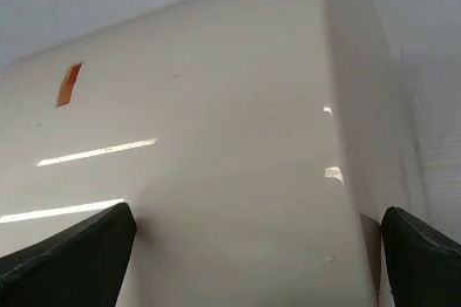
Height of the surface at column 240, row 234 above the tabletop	25.0 cm.
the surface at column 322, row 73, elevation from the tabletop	24.6 cm.
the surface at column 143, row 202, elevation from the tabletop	25.1 cm.
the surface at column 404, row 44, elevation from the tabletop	0.0 cm.
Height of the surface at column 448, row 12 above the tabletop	0.0 cm.
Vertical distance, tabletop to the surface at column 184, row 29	23.4 cm.
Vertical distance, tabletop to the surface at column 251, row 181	25.0 cm.
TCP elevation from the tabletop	23.8 cm.
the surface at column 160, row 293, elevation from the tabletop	25.0 cm.
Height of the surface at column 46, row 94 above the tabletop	24.1 cm.
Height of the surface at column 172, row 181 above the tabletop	25.1 cm.
